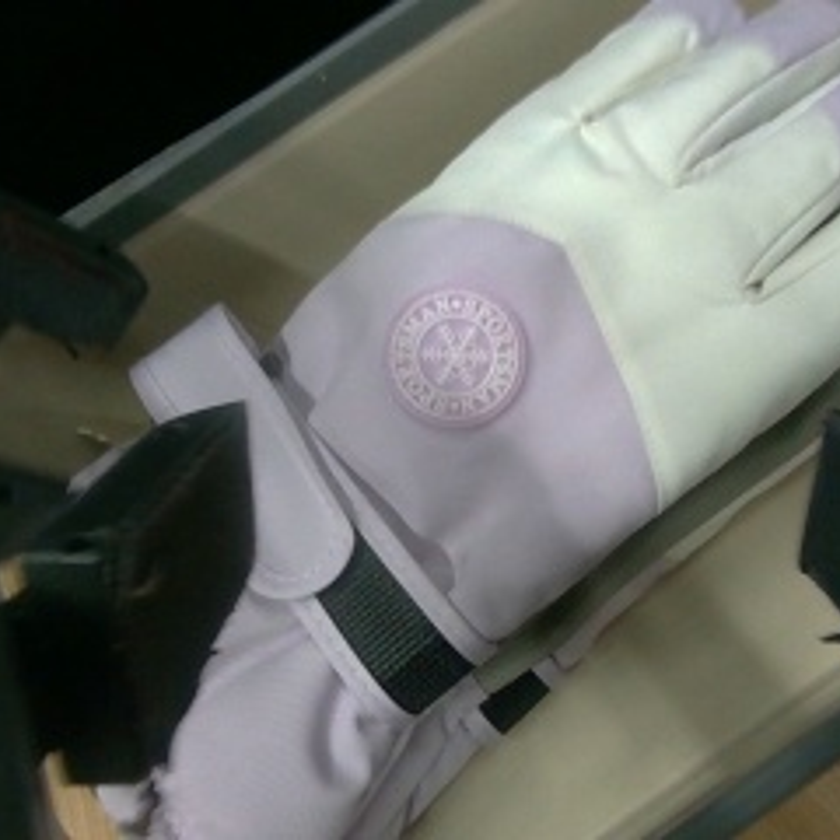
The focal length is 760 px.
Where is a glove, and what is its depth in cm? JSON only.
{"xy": [670, 243], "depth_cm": 16.2}
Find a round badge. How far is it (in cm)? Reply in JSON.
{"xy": [456, 351], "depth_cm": 16.2}
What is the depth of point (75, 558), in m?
0.06
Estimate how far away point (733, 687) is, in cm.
18.4
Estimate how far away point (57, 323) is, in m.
0.16
